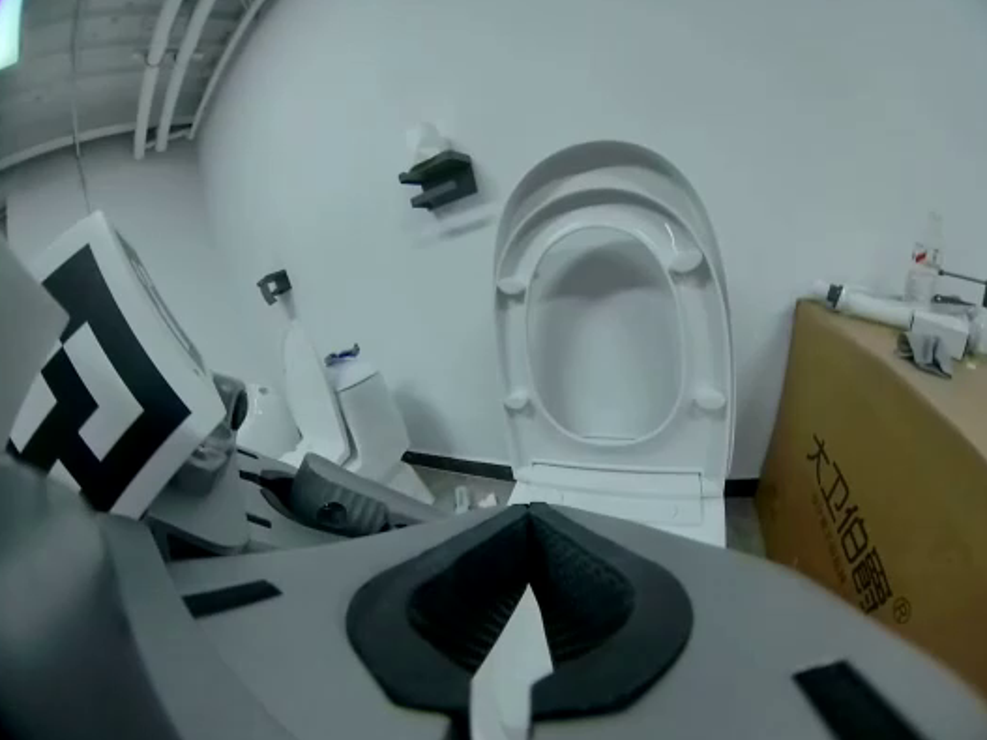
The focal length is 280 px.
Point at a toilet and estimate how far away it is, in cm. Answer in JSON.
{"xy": [615, 364], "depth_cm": 46.2}
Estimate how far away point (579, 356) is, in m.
0.481
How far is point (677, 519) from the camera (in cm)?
38.4
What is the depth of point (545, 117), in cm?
52.2
